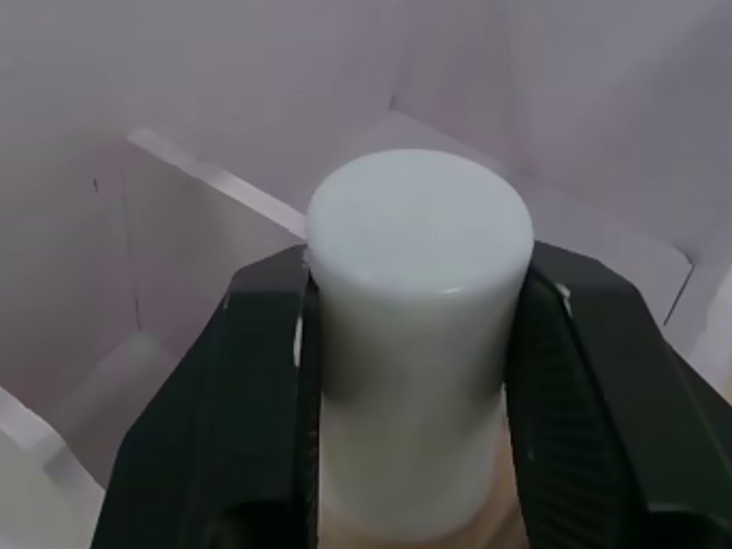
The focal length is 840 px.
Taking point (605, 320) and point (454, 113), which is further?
point (454, 113)

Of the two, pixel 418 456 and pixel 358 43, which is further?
pixel 358 43

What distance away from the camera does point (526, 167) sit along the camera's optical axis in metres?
0.25

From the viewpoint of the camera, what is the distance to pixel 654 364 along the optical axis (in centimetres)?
7.1

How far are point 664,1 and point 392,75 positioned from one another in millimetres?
85

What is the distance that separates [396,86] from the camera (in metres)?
0.26

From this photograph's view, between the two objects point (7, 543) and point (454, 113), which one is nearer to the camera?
point (7, 543)

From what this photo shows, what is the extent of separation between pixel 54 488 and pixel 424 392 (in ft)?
0.21

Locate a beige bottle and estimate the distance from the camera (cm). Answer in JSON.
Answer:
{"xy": [418, 243], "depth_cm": 8.4}

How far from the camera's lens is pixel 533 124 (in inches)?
9.39

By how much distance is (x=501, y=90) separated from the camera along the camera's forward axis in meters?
0.24

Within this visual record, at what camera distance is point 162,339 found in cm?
20.0

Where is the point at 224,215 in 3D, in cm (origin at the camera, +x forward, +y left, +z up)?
(15.3, 2.6, 1.1)

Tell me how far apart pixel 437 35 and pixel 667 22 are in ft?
0.21

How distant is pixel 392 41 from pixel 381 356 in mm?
173

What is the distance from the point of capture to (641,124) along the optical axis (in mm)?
221

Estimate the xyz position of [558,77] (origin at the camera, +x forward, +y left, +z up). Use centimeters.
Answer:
(22.3, -5.2, 5.3)

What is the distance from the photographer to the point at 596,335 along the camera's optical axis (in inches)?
2.91
